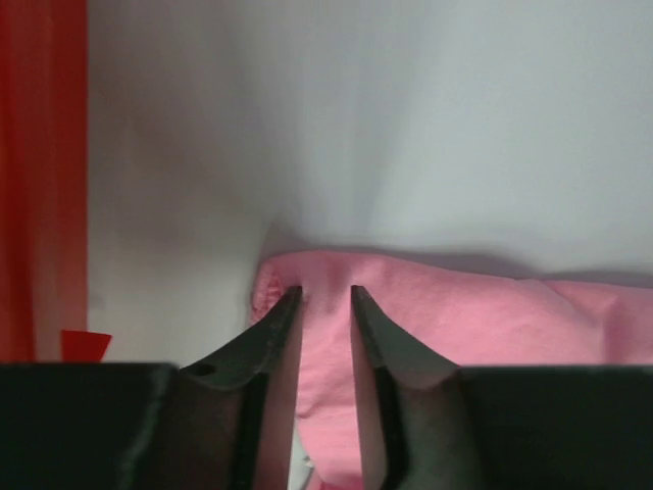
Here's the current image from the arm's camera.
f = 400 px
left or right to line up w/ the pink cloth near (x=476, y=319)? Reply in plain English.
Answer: The lateral correction needed for the pink cloth near (x=476, y=319) is to the right.
